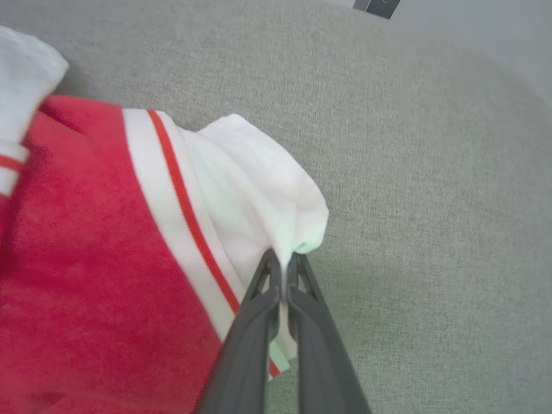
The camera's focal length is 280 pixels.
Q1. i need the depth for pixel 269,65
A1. 20.5 centimetres.

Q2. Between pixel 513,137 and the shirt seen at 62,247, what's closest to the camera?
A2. The shirt seen at 62,247.

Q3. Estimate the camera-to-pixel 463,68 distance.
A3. 26.6 centimetres.

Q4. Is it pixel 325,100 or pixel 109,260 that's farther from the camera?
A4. Pixel 325,100.

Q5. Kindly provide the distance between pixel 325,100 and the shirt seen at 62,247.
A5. 18.2 centimetres.

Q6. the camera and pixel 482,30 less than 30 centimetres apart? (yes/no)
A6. No.

